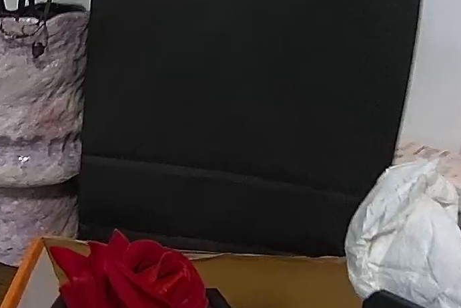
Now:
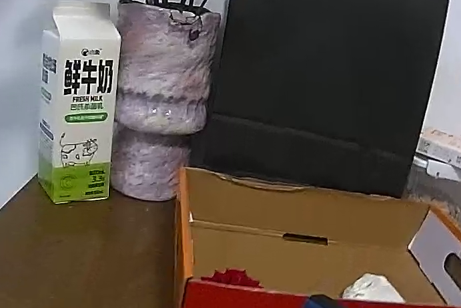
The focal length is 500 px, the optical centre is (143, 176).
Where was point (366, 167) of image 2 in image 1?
[313, 217]
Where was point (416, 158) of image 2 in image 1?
hidden
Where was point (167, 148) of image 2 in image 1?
[34, 202]
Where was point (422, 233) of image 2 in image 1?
hidden
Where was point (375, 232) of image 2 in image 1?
[332, 303]
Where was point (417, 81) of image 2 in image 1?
[384, 86]
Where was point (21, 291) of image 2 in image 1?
out of view
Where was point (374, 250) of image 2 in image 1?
out of view
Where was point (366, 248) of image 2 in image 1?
out of view
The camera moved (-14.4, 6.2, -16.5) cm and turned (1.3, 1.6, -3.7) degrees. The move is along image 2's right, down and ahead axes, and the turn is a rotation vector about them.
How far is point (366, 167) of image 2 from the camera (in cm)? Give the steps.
Match in image 1: (313, 217)
Lens distortion: too large to triangulate
Depth ≈ 56.3 cm
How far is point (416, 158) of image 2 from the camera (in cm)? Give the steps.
Match in image 1: hidden, so can't triangulate
Depth ≈ 55.2 cm
